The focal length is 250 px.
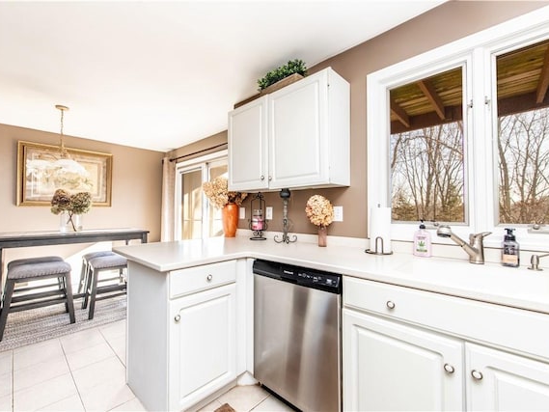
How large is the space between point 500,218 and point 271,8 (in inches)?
68.8

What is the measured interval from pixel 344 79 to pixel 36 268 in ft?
10.3

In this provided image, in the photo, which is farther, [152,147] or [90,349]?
[152,147]

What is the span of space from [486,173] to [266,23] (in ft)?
5.16

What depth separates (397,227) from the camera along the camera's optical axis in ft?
5.45

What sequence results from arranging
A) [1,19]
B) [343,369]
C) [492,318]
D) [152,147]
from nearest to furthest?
[492,318]
[343,369]
[1,19]
[152,147]

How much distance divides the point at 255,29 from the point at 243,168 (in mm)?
1000

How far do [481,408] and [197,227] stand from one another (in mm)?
3956

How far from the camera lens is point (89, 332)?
2.31 metres

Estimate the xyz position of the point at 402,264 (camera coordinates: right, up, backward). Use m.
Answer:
(0.64, -0.30, -1.29)

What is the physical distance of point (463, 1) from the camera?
1.46 metres

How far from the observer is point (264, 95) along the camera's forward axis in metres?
2.03

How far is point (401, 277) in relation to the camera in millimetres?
1019

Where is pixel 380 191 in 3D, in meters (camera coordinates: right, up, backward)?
(0.73, 0.10, -1.77)

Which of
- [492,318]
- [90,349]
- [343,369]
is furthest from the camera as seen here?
[90,349]

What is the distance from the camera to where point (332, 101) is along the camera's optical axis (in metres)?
1.71

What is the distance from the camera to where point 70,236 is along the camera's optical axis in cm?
250

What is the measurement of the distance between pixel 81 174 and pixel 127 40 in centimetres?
282

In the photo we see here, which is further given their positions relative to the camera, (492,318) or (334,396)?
(334,396)

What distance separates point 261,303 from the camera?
1.53 meters

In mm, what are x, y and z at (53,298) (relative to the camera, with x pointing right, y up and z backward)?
(-2293, -960, -2541)

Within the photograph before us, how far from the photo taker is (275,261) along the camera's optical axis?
1.47 m

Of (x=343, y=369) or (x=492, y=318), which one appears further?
(x=343, y=369)
